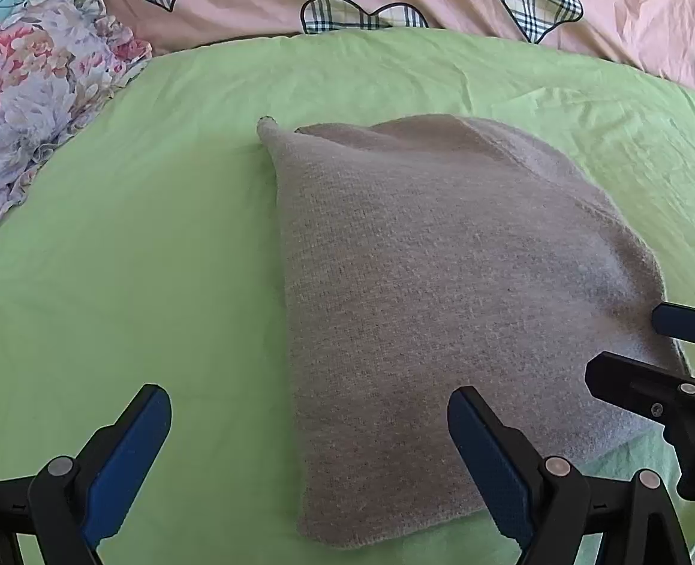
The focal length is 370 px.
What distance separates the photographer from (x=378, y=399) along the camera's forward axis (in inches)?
5.55

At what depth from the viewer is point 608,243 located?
0.186 metres

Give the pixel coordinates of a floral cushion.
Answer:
(3, 105)

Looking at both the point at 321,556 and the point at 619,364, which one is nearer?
the point at 619,364

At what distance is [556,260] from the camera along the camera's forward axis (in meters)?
0.176

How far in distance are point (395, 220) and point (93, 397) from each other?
0.655 ft

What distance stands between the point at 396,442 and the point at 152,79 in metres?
0.558

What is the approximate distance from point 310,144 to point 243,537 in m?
0.236

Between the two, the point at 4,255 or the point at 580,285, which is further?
the point at 4,255

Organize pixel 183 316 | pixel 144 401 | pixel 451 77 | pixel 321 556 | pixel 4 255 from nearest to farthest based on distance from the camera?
pixel 144 401 < pixel 321 556 < pixel 183 316 < pixel 4 255 < pixel 451 77

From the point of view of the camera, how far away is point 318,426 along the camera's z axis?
0.140 meters

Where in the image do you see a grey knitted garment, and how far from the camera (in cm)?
(436,303), 15.8 cm

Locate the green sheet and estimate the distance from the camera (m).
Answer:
(136, 243), 0.253 m

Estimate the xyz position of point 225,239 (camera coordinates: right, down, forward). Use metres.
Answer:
(-0.087, -0.031, 0.252)

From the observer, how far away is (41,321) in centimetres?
20.3

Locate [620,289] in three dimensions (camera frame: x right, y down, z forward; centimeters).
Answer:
(16.4, 0.4, 17.5)

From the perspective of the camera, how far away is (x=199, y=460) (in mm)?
158

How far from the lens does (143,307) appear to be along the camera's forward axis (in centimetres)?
21.6

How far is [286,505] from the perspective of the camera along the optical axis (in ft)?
0.484

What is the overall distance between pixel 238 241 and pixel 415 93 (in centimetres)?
29.1
